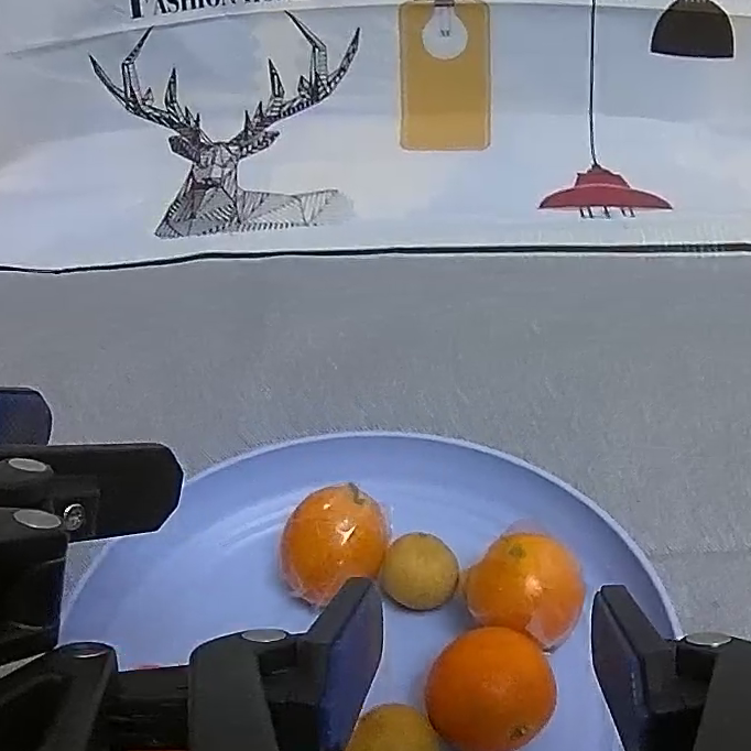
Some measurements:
The orange fruit at (492, 686) is how far from the camera?
=> Roughly 21.9 cm.
teleop here, will the orange fruit at (492, 686) fit between the pads at 5 cm open?
=> Yes.
Report the depth value at the light blue plate.
=> 27.2 cm, roughly.
